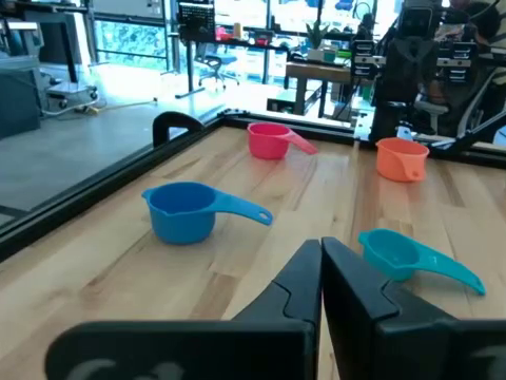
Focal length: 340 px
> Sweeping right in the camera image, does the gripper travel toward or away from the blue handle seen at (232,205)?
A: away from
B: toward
A
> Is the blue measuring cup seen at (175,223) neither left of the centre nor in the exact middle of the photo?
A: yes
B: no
B
